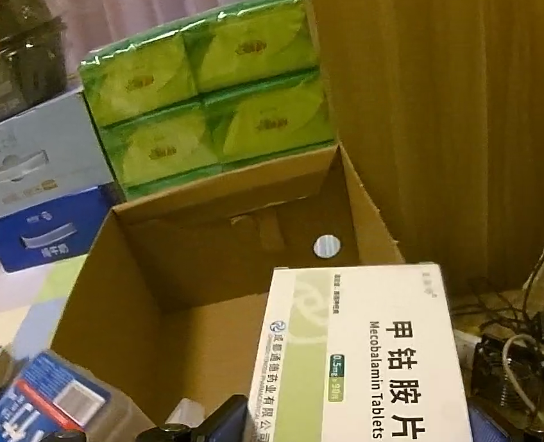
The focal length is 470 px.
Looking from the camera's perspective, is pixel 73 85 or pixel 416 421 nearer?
pixel 416 421

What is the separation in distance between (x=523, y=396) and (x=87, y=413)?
0.57m

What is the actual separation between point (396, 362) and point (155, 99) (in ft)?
1.49

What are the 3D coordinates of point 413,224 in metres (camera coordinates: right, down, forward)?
(0.259, 0.003, 0.861)

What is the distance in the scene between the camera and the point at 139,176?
0.56 m

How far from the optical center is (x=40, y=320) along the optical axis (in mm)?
535

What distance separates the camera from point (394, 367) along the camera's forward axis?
0.436 ft

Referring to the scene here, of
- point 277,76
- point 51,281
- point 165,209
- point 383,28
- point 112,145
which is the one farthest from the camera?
point 383,28

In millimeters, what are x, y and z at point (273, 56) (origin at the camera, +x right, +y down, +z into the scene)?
(-3, -174, 486)

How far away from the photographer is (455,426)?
11.3 cm

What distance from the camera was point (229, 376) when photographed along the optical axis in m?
0.38

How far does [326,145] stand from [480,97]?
0.38 m

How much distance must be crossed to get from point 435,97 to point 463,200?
0.693 ft

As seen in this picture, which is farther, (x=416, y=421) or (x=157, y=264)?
(x=157, y=264)

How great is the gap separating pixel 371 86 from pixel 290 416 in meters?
0.68

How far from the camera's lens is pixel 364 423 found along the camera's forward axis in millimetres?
120

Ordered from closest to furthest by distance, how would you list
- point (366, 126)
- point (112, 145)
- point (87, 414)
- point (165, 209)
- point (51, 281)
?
point (87, 414) → point (165, 209) → point (112, 145) → point (51, 281) → point (366, 126)

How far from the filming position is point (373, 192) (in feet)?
2.72

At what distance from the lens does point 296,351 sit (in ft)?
0.47

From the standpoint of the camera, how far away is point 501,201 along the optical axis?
2.761ft

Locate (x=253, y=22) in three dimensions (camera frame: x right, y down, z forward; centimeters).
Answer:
(-2.6, -20.7, 47.2)

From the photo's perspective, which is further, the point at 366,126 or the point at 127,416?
the point at 366,126
